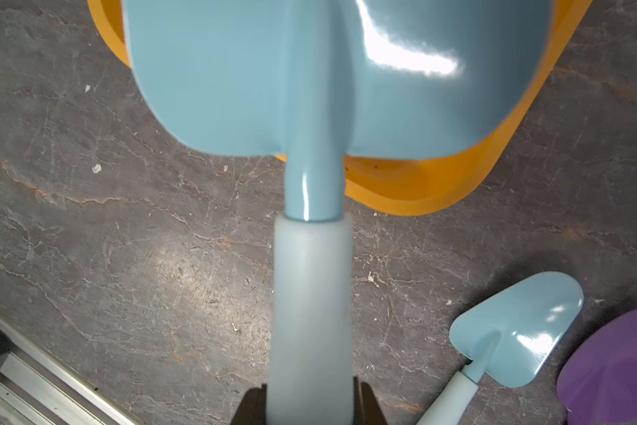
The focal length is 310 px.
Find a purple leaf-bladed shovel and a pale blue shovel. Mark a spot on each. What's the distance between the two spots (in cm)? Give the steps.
Purple leaf-bladed shovel: pixel (615, 375), depth ~ 23.3 cm
Pale blue shovel: pixel (508, 332), depth ~ 23.5 cm
Difference in the image plane ~ 8.5 cm
Depth difference = 23.5 - 23.3 = 0.2 cm
Distance = sqrt(difference in the image plane**2 + depth difference**2) = sqrt(8.5**2 + 0.2**2) = 8.5 cm
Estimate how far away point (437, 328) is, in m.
0.25
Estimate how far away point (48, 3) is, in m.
0.24
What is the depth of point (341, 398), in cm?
7.1
